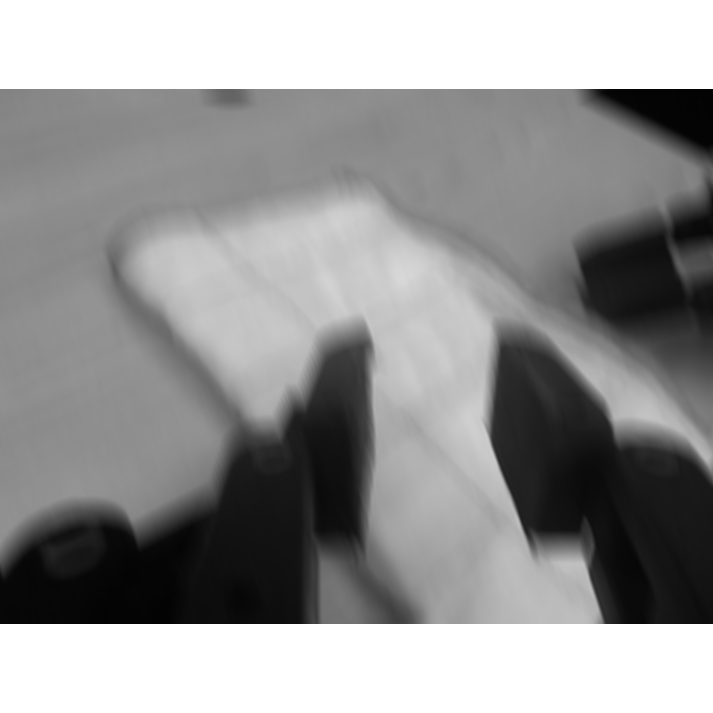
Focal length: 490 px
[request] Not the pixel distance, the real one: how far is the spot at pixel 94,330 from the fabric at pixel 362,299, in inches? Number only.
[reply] 4.3
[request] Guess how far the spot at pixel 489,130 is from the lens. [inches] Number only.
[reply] 13.5
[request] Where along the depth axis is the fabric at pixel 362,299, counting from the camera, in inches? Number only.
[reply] 8.4
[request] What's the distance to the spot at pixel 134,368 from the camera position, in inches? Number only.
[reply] 7.6
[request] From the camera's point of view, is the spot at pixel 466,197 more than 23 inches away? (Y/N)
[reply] N
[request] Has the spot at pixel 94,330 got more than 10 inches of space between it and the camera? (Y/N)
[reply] N
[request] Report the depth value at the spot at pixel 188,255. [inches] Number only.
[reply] 8.1
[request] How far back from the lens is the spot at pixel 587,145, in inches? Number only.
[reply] 13.6
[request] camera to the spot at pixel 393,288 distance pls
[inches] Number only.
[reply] 8.7
